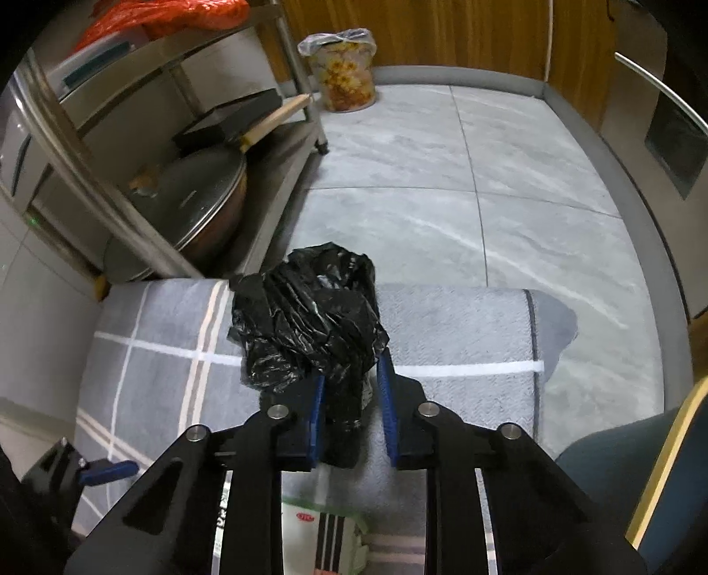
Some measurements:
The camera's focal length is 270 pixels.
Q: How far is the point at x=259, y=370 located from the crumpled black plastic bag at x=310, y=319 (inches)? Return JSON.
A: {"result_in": 1.4}
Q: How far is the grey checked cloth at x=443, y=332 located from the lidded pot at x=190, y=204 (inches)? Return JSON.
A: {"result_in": 14.3}
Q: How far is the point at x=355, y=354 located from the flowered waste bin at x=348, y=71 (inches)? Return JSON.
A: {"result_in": 37.6}
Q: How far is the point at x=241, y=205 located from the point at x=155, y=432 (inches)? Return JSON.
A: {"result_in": 13.6}
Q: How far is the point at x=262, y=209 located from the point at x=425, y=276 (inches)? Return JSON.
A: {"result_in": 12.4}
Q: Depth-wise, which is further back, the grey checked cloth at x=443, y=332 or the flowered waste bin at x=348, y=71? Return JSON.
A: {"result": "flowered waste bin"}
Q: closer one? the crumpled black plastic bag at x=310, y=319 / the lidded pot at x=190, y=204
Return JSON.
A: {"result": "crumpled black plastic bag"}
